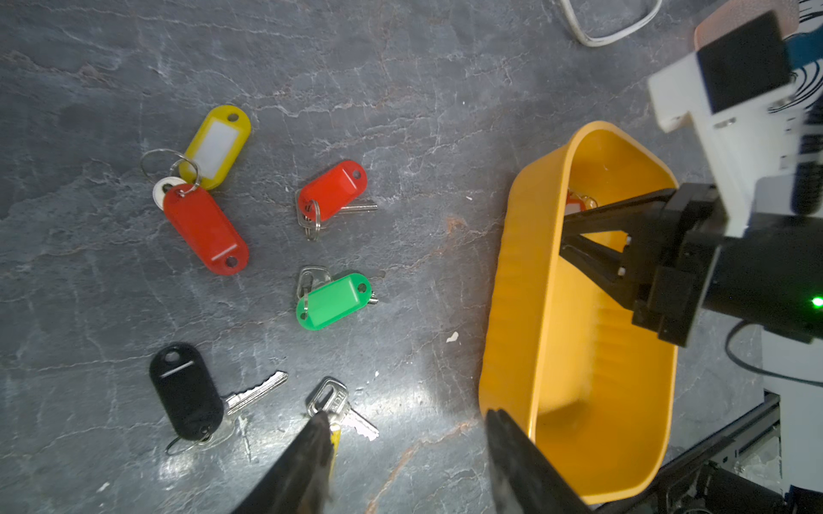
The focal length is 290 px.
Image question: is the black-tagged key @ x=181, y=379 up or down from the red-tagged key @ x=193, y=211?
Down.
Tell me whether the yellow tag @ x=221, y=136 needs to go down or up in the image to reach the black-tagged key @ x=181, y=379.
Down.
Which way, right or left, should the yellow tag @ x=221, y=136 be shifted to be centred horizontally in the image?
Right.
